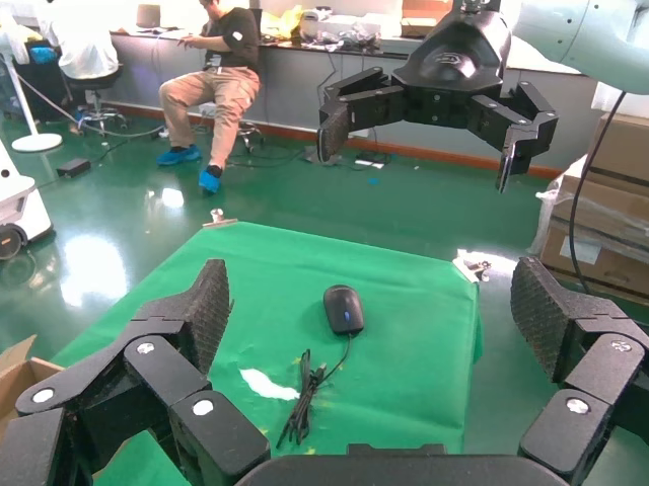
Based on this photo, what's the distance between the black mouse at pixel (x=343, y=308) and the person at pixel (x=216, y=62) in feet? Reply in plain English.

8.6 feet or so.

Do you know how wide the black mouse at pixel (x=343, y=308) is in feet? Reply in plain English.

Close to 0.2 feet.

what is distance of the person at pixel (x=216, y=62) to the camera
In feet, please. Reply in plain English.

Approximately 9.3 feet.

